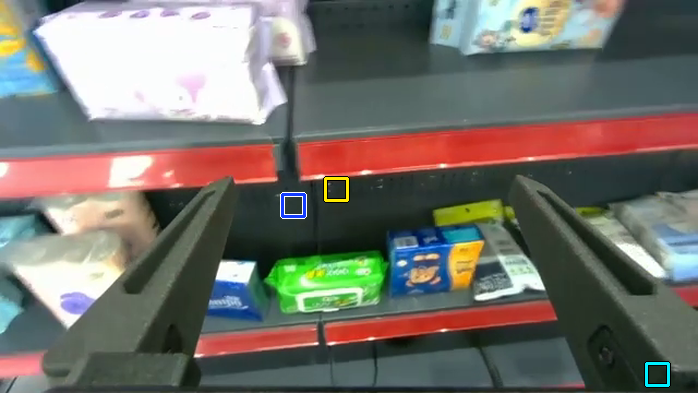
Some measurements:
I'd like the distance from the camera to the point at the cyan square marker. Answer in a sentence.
Judging by eye, the point at the cyan square marker is 6.6 centimeters from the camera.

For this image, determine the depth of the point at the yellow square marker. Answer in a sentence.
The depth of the point at the yellow square marker is 79.3 centimeters.

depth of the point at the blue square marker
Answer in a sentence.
Relative to the camera, the point at the blue square marker sits at a depth of 82.7 centimeters.

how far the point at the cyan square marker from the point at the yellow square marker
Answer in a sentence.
The straight-line distance between the point at the cyan square marker and the point at the yellow square marker is 73.4 centimeters.

